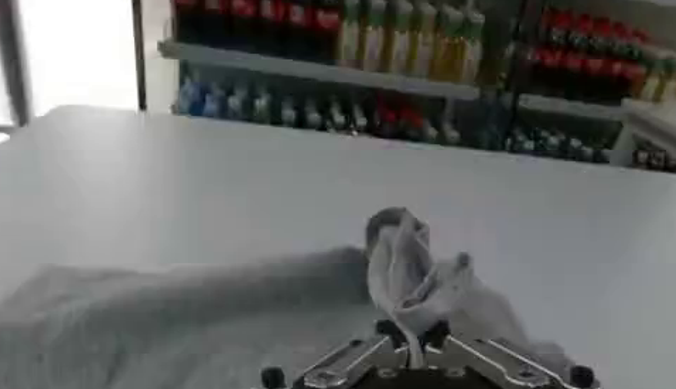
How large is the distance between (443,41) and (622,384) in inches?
46.91

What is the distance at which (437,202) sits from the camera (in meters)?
0.481

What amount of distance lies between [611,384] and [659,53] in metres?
1.516

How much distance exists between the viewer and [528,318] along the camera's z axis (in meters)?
0.327

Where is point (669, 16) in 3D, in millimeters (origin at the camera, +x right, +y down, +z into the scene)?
(1260, -680, 1670)

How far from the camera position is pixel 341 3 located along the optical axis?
1282mm

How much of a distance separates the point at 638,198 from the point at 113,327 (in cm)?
60.5

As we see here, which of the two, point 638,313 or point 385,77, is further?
point 385,77

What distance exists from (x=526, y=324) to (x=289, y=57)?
111.3cm

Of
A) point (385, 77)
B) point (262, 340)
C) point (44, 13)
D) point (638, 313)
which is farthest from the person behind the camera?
point (44, 13)

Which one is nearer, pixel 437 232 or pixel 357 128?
pixel 437 232

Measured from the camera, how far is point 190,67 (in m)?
1.573

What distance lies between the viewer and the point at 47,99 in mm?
1940

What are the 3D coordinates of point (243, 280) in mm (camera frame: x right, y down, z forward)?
(-56, 53, 290)

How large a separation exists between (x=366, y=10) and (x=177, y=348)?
1203 mm

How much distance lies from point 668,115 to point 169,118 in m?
1.220

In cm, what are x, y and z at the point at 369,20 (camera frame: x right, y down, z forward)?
(9.1, -47.7, 129.7)

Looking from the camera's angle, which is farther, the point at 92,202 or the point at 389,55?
the point at 389,55

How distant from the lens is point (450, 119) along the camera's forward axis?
1.552 m

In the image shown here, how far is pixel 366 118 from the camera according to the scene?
1447 millimetres

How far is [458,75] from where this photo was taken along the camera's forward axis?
1365 millimetres

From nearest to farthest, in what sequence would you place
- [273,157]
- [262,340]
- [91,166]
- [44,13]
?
[262,340] → [91,166] → [273,157] → [44,13]

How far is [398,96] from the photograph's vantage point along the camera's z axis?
1.531m
